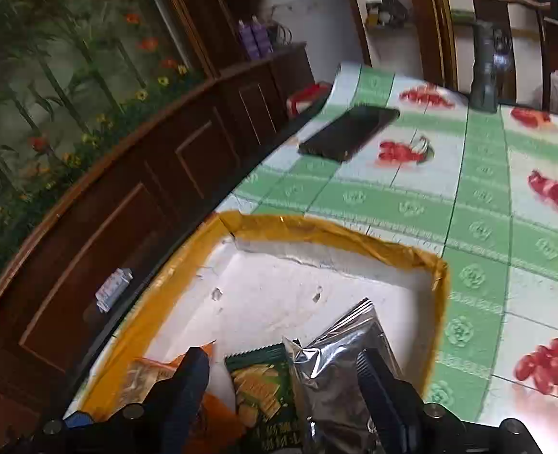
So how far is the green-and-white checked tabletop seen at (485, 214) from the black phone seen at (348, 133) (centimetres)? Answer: 21.4 centimeters
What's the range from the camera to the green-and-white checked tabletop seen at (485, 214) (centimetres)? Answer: 22.2 centimeters
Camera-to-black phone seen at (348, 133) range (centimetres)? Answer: 37.9 centimeters
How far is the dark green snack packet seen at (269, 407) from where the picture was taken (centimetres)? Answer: 14.6 centimeters
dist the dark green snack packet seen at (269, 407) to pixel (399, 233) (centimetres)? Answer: 17.1 centimeters
